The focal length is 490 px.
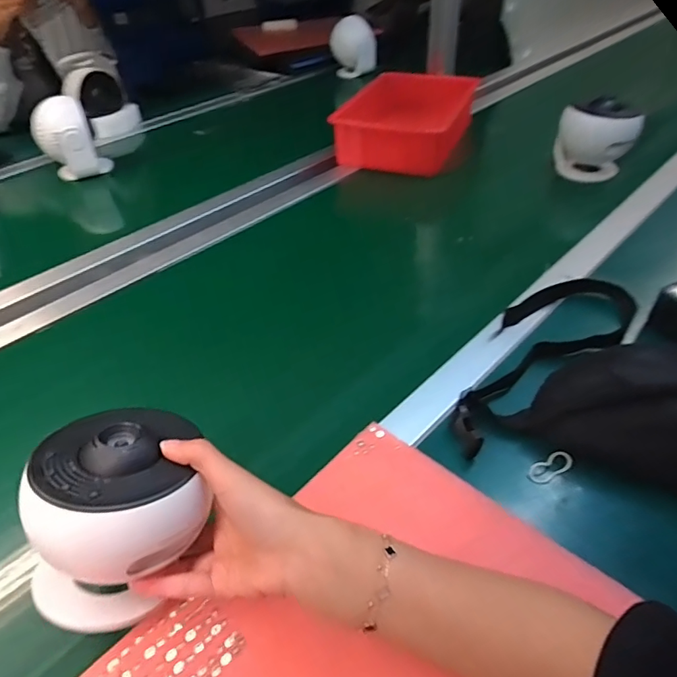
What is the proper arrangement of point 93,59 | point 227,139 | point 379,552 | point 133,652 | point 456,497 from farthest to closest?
point 227,139 → point 93,59 → point 456,497 → point 133,652 → point 379,552

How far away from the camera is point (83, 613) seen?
32.0cm

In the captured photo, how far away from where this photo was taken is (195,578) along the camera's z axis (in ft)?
1.041

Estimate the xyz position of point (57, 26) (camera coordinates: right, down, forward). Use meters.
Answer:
(-0.610, -0.677, 1.063)

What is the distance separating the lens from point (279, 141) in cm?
135.3

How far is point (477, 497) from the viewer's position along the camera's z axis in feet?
1.274

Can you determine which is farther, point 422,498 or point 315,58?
point 315,58

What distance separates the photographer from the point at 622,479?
0.397m

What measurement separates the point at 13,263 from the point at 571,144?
140.7 cm

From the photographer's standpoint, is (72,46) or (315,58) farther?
(315,58)

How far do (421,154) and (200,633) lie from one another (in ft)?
2.518

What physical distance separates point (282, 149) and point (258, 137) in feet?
0.251

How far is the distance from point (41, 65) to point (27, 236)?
1.430 ft

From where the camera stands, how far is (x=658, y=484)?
0.384 meters

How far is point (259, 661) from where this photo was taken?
321mm

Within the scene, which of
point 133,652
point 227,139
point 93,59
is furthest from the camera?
point 227,139

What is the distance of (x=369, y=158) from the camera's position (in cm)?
86.9

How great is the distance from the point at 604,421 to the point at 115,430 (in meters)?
0.369

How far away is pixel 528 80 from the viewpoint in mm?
1363

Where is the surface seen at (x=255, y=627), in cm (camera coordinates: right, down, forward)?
(-5.7, 19.8, 33.5)

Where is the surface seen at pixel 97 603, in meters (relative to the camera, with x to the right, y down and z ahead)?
(-0.160, 0.176, 0.325)

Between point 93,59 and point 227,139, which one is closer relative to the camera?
point 93,59
